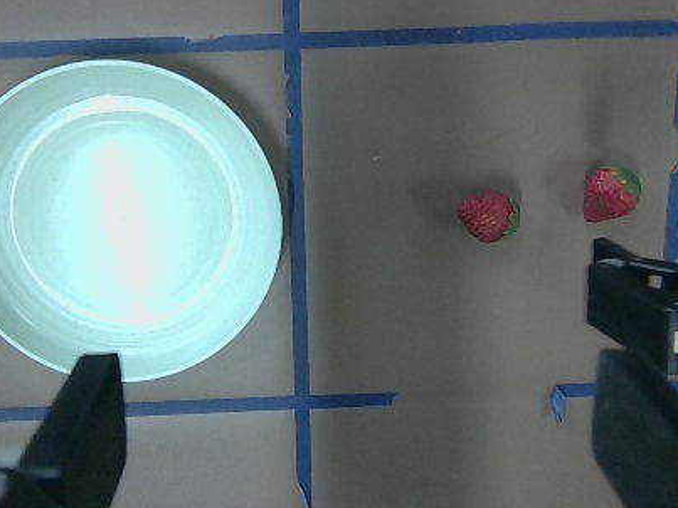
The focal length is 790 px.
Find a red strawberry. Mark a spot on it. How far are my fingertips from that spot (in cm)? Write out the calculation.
Where the fingertips would meet: pixel (358, 373), depth ~ 15.9 cm
Red strawberry: pixel (487, 214), depth ~ 46.2 cm
Forward = object depth - fingertip depth = 46.2 - 15.9 = 30.3 cm
Right of the fingertips ~ 9.7 cm
Down from the fingertips ~ -2.0 cm
Straight-line distance = sqrt(forward**2 + right**2 + down**2) = sqrt(30.3**2 + 9.7**2 + (-2.0)**2) = 31.9 cm
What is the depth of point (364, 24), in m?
0.468
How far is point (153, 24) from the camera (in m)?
0.465
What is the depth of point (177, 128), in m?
0.469
